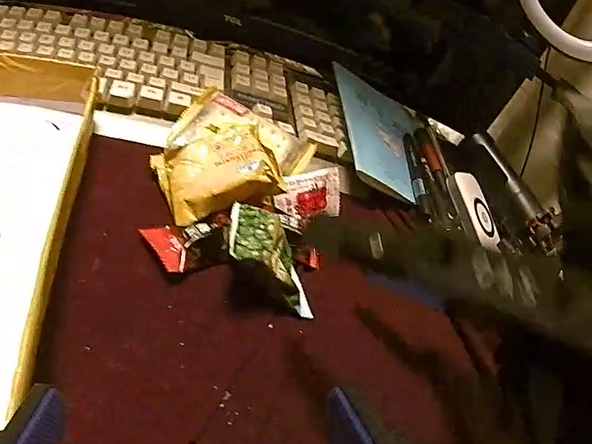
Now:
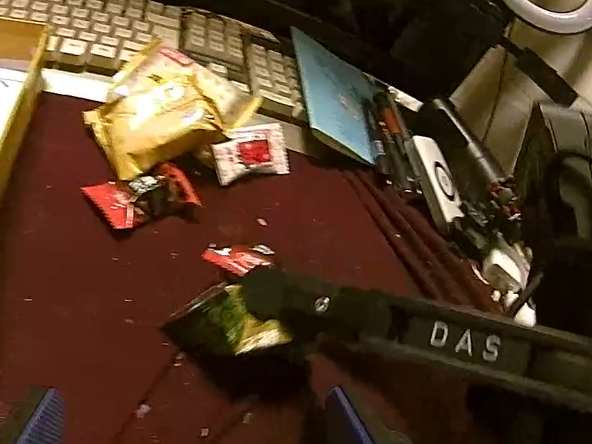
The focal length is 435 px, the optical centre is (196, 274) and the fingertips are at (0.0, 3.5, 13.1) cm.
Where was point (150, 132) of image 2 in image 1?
[207, 181]
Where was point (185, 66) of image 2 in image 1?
[241, 115]
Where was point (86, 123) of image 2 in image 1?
[152, 169]
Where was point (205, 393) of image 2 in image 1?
[244, 429]
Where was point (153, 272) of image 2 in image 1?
[207, 319]
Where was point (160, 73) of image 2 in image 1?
[218, 123]
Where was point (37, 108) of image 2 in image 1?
[90, 152]
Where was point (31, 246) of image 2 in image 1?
[87, 294]
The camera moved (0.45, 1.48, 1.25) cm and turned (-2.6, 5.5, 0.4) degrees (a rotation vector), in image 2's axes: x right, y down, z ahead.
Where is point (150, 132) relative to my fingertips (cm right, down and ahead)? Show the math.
Match in image 1: (207, 181)
Lens distortion: too large to triangulate
Depth by eye ≈ 24.5 cm
Right of the camera ≈ -2.7 cm
Down from the camera ≈ -8.4 cm
From the fingertips = (right, down, depth) - fingertips = (-2.7, -8.4, 24.5) - (0.0, 3.5, 13.1) = (-2.7, -11.9, 11.4) cm
If I closed now, would that point be between the fingertips? no
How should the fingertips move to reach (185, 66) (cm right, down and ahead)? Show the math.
Match in image 1: (241, 115)
Lens distortion: too large to triangulate
Depth by eye ≈ 29.8 cm
Right of the camera ≈ -0.8 cm
Down from the camera ≈ -15.5 cm
From the fingertips = (right, down, depth) - fingertips = (-0.8, -15.5, 29.8) - (0.0, 3.5, 13.1) = (-0.8, -19.0, 16.7) cm
If I closed now, would that point be between the fingertips? no
